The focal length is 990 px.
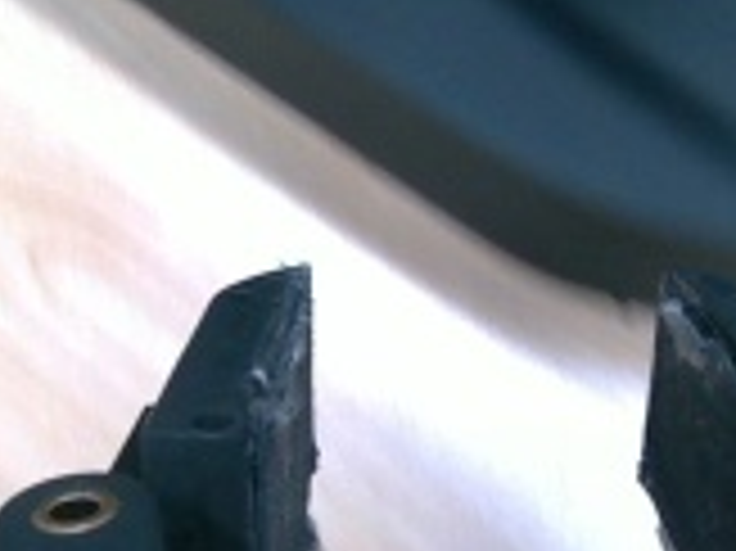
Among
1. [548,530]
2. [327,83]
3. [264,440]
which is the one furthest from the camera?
[327,83]

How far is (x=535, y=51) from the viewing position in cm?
21.2

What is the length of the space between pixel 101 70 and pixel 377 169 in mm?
64

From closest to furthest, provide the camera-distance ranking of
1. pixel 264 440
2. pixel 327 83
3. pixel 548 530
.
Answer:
pixel 264 440, pixel 548 530, pixel 327 83

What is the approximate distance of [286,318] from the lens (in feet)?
0.311

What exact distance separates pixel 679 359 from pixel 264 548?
48 mm

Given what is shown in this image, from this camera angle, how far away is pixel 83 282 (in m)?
0.186

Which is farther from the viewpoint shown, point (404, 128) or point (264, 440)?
point (404, 128)

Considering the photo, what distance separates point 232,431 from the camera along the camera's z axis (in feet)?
0.242

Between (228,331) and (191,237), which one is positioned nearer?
(228,331)

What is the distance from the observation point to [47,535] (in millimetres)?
69

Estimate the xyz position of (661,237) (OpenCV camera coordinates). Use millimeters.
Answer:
(49, -6, 161)

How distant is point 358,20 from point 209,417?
0.155 m

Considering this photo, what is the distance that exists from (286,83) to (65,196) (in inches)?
1.92

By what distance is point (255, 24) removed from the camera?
0.626ft

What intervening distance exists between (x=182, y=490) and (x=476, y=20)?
16.3 centimetres

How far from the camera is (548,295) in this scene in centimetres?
18.5

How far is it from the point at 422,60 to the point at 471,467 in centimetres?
8.9

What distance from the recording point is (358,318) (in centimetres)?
18.3

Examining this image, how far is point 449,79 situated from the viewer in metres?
0.208

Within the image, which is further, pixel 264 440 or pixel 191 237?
pixel 191 237

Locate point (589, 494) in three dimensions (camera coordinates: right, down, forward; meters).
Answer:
(0.038, 0.038, 0.167)

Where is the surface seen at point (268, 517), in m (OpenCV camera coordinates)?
(-0.008, 0.019, 0.078)
